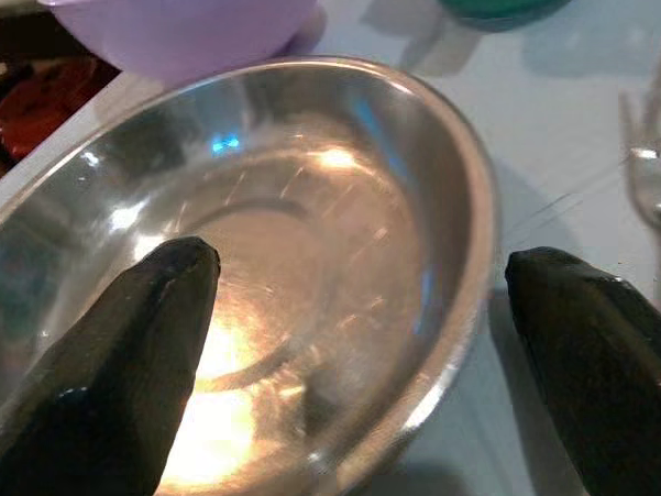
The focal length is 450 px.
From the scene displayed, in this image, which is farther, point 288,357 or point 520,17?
point 520,17

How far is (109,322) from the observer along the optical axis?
0.07 m

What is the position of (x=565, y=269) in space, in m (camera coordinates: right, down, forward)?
(0.043, 0.004, 0.081)

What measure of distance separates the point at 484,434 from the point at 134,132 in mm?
157

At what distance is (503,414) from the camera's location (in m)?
0.09

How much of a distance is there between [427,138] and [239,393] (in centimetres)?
8.7

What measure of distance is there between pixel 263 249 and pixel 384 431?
0.09 meters

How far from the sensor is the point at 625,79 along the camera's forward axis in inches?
5.74

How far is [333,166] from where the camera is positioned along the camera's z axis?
159 millimetres

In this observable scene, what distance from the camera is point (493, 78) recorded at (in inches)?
6.63

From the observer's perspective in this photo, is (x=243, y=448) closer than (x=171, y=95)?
Yes

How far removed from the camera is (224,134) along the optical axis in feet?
0.58

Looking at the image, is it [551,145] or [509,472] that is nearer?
[509,472]

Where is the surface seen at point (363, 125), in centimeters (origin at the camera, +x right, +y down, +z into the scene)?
(1.1, -4.1, 14.9)

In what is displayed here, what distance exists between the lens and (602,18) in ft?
0.56

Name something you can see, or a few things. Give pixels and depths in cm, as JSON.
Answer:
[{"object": "fork", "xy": [656, 168], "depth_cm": 12.0}]

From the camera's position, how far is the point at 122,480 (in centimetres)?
6.3

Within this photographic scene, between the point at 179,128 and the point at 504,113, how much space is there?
4.76 inches
